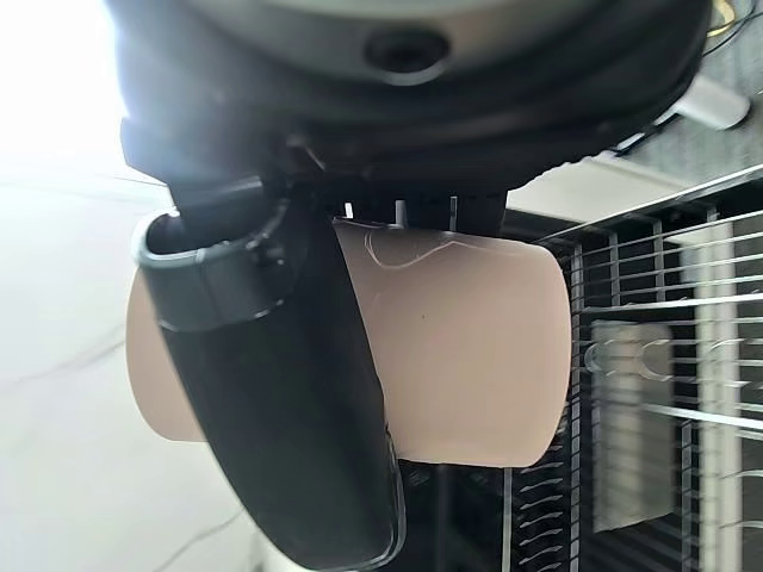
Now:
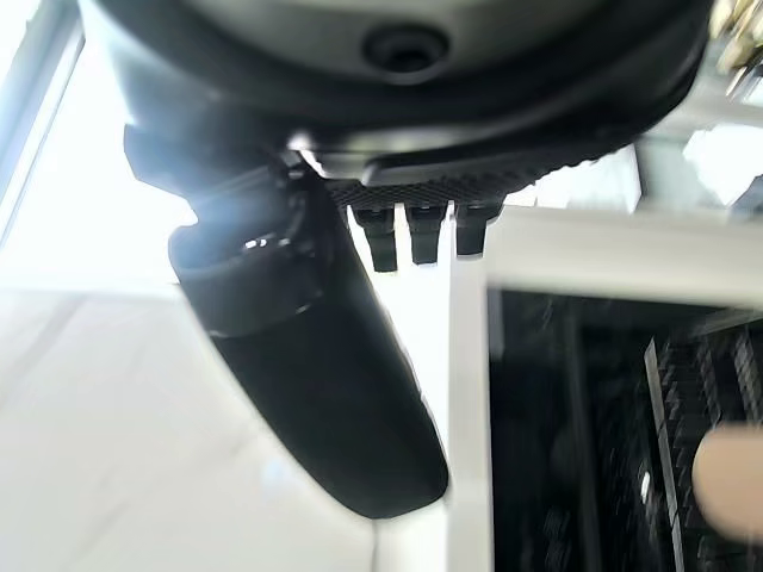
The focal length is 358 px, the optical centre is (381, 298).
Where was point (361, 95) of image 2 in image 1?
on the gripper
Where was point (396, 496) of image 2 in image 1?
on the gripper
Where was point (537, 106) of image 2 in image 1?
on the gripper
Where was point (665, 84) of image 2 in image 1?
on the gripper
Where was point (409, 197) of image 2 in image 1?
on the gripper
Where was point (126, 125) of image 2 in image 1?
on the gripper
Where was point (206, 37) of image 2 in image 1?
on the gripper
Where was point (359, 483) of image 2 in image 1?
on the gripper
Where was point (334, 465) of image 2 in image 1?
on the gripper
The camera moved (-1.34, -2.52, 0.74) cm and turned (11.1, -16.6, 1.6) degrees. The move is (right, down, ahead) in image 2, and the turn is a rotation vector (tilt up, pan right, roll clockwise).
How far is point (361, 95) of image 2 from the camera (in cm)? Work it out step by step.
Same point in image 1: it moves with the camera, so can't triangulate
Depth by eye: about 4.6 cm
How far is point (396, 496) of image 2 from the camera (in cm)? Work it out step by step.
Same point in image 1: it moves with the camera, so can't triangulate
Depth by eye: about 7.8 cm
